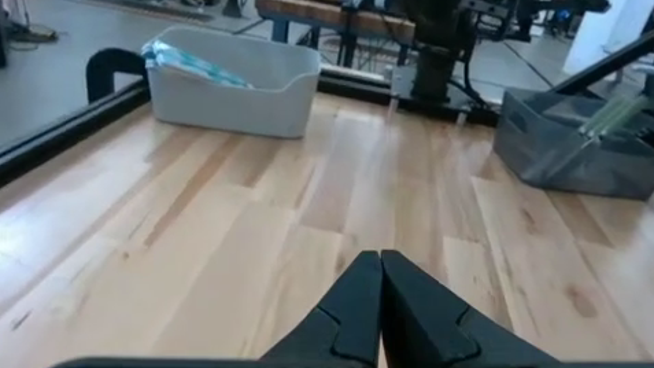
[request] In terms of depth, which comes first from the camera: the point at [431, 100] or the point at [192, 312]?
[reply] the point at [192, 312]
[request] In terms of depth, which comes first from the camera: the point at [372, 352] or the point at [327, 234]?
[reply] the point at [372, 352]
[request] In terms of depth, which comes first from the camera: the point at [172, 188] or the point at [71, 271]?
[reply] the point at [71, 271]
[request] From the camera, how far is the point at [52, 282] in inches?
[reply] about 11.2 in
